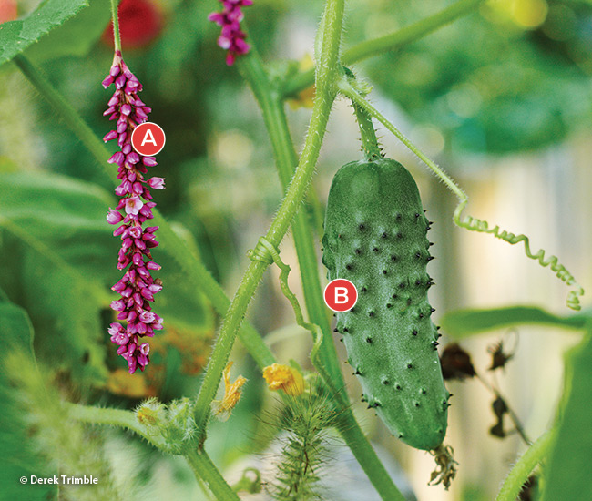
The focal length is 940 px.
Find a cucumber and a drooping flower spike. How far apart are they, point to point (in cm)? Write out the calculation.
Cucumber: pixel (388, 298), depth: about 33.2 cm
Drooping flower spike: pixel (133, 222), depth: about 31.3 cm
Gap in the image plane: about 9.1 cm
Depth gap = 33.2 - 31.3 = 1.9 cm
Total distance = sqrt(gap in the image plane^2 + depth gap^2) = sqrt(9.1^2 + 1.9^2) = 9.3 cm
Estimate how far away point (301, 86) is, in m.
0.41
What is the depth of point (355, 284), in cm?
33.5
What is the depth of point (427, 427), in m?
0.34
